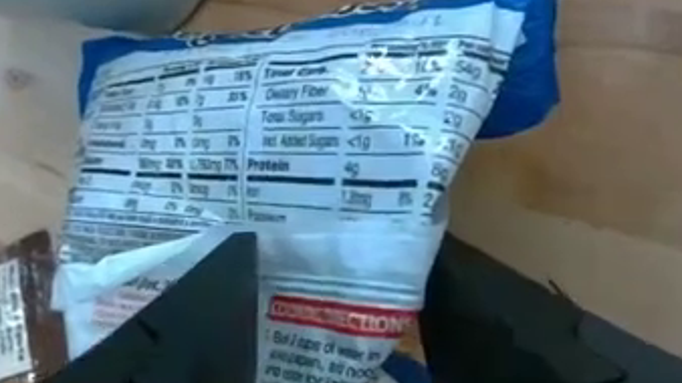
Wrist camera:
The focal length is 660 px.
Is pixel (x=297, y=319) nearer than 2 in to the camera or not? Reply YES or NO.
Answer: NO
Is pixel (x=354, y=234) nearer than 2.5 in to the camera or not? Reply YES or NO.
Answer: NO
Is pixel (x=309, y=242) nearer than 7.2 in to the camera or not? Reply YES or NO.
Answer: YES
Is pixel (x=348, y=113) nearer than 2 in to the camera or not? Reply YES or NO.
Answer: NO
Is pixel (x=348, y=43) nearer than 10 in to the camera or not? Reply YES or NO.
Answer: YES
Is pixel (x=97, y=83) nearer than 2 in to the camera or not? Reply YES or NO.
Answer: NO
